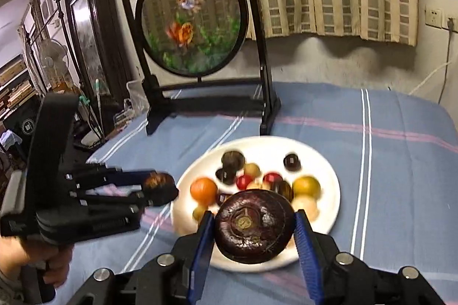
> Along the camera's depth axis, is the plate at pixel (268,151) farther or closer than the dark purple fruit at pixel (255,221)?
farther
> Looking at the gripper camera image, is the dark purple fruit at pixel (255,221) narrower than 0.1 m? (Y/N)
Y
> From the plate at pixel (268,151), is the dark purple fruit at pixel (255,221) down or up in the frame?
down
